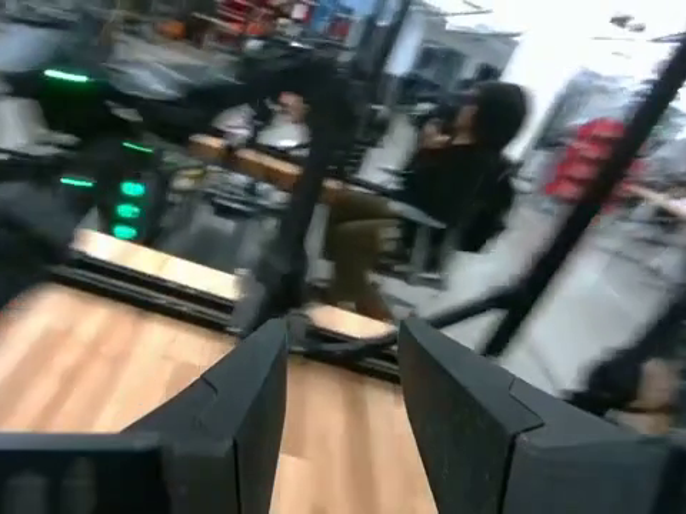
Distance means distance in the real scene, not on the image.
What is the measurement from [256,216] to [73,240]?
8.504 ft

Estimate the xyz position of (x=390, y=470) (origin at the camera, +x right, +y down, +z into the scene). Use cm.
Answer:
(6.4, 29.0, 63.1)

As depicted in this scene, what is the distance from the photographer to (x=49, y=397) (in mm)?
515

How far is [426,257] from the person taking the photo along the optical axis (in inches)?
87.44

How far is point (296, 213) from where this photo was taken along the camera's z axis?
2.169 feet

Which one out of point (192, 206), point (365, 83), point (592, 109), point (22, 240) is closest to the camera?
point (22, 240)

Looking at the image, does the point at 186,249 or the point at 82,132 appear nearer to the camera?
the point at 82,132

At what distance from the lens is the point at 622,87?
4.840 metres

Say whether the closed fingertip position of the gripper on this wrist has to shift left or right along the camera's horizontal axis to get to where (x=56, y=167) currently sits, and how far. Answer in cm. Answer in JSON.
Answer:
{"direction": "left", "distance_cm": 21.4}

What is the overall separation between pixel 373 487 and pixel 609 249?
5342 mm

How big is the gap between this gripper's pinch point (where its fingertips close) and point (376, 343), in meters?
0.678

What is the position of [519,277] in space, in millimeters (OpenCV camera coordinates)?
(270, 32, 735)

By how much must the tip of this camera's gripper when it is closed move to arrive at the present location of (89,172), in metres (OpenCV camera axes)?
(-0.195, -0.085, 0.228)

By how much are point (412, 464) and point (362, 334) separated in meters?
0.269

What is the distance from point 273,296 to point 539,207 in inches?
200.68

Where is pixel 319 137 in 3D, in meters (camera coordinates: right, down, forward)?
(-0.031, -0.153, 0.595)

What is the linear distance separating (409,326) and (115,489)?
7.5 cm

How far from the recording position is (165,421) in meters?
0.058

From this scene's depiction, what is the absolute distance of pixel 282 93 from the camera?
0.494 metres

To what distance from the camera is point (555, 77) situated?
4889mm

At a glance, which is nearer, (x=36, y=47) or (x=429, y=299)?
(x=36, y=47)

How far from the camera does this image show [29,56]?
1.018ft

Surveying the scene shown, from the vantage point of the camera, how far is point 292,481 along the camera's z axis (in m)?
0.552

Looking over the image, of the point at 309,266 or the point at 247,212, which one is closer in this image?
the point at 309,266

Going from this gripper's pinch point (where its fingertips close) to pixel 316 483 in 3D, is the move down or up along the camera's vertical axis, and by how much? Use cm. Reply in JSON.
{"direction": "down", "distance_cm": 25.9}

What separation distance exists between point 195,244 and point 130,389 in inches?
78.22

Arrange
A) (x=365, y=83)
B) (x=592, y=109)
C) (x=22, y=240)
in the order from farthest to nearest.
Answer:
(x=592, y=109)
(x=365, y=83)
(x=22, y=240)
